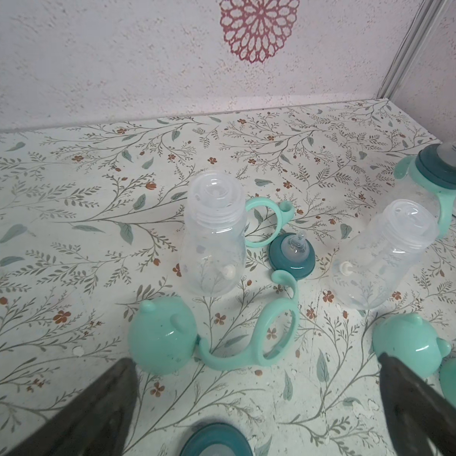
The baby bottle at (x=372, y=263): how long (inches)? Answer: 5.4 in
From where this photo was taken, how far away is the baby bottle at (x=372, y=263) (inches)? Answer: 10.9 in
